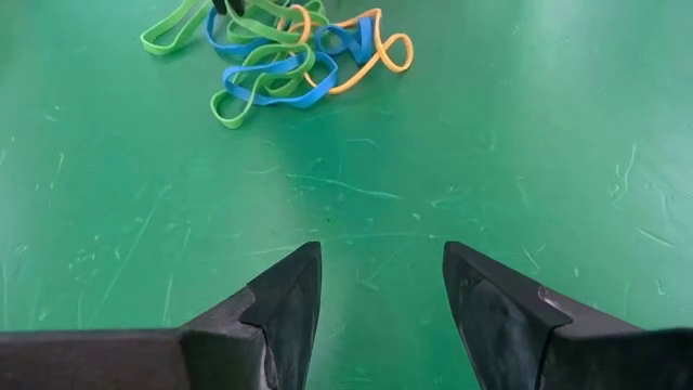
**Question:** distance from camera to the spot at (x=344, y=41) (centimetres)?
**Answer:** It's roughly 21.1 cm from the lens.

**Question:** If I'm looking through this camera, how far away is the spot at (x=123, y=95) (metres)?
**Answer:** Maybe 0.216 m.

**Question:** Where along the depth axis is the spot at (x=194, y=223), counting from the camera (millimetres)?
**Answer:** I'd estimate 170 mm.

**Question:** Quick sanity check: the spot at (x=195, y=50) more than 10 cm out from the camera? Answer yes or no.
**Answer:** yes

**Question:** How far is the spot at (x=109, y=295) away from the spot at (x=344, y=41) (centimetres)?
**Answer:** Roughly 18.2 cm in a straight line.

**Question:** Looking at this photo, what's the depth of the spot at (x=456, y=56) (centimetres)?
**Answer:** Maybe 20.6 cm.

